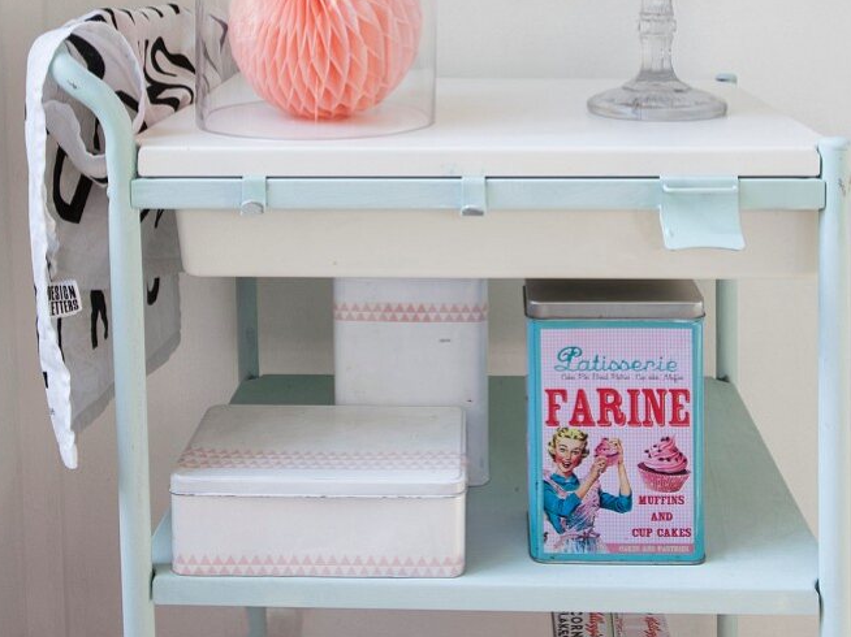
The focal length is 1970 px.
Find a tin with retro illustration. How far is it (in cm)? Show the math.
Location: (616, 420)
Opposite edges: (610, 280), (620, 560)
Span in pixels = √((620 − 610)² + (560 − 280)²) = 280 px
True span ≈ 20.0 cm
Depth = focal length × true span / span in pixels = 1970 × 20.0 / 280 = 140.7 cm
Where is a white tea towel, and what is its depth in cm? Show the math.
Location: (82, 203)
Opposite edges: (73, 464), (116, 9)
Span in pixels = √((116 − 73)² + (464 − 9)²) = 457 px
True span ≈ 33.0 cm
Depth = focal length × true span / span in pixels = 1970 × 33.0 / 457 = 142.3 cm
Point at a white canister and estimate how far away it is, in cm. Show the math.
Location: (322, 493)
Opposite edges: (172, 498), (465, 488)
Span in pixels = √((465 − 172)² + (498 − 488)²) = 293 px
True span ≈ 20.4 cm
Depth = focal length × true span / span in pixels = 1970 × 20.4 / 293 = 137.2 cm
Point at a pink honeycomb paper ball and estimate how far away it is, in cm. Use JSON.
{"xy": [325, 25], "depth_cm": 140.4}
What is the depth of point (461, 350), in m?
1.490
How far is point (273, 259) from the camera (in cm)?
138.2
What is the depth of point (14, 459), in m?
1.802
